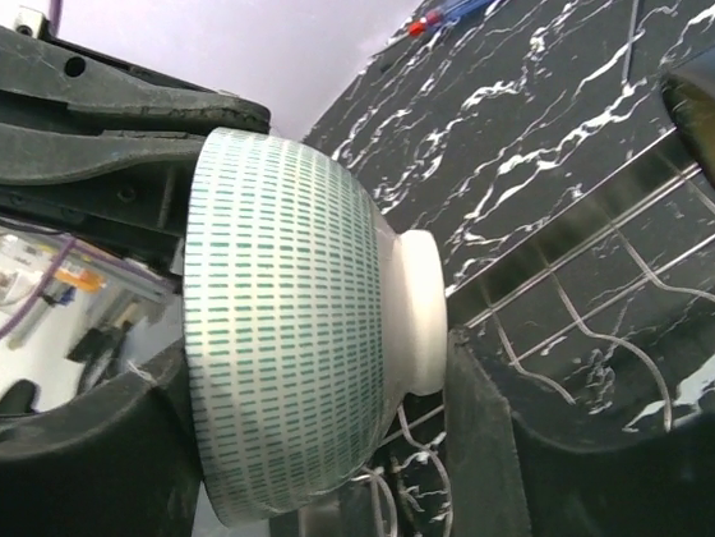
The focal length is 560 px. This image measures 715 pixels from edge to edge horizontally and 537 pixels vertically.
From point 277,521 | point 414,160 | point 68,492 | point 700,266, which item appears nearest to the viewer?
point 68,492

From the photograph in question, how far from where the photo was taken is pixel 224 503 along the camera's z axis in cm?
12.0

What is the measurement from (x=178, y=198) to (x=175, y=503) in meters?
0.134

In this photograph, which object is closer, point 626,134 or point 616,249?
point 616,249

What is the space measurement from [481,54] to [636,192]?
0.264 metres

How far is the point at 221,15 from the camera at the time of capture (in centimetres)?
64.3

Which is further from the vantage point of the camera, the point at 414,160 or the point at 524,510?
the point at 414,160

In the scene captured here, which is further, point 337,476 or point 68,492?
point 337,476

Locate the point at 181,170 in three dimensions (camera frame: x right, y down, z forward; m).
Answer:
(-0.060, -0.034, 0.191)

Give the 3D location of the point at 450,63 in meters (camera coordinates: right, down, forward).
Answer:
(0.095, -0.210, 0.566)

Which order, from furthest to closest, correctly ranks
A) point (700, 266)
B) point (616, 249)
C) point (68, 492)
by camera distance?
1. point (616, 249)
2. point (700, 266)
3. point (68, 492)

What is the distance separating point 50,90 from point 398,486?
296 mm

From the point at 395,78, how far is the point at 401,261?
1.814ft

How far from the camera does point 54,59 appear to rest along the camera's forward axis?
0.187 metres

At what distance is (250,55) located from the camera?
676 mm

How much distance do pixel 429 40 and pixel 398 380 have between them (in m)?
0.569

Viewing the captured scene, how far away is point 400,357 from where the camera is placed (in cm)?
13.0

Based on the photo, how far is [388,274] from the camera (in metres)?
0.129

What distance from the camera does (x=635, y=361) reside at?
0.932 ft

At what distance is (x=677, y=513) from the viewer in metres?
0.042

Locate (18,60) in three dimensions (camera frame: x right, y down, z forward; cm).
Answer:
(-11.6, -7.1, 18.8)

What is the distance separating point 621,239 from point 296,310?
271 millimetres

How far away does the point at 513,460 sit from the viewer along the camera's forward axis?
0.239 ft
